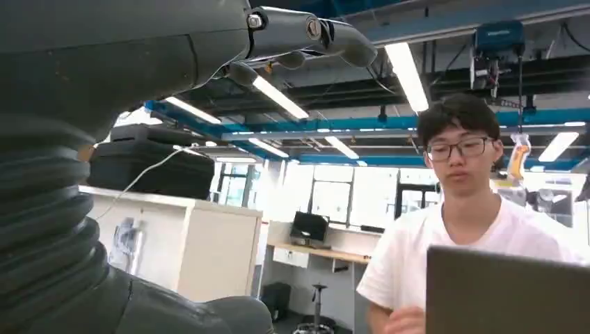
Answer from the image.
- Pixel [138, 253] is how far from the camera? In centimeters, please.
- Approximately 85.6 cm
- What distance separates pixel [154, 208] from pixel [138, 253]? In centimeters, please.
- Approximately 13.9 cm
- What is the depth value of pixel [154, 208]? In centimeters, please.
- Approximately 85.3 cm
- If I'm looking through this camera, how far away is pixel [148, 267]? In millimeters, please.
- Approximately 843 mm
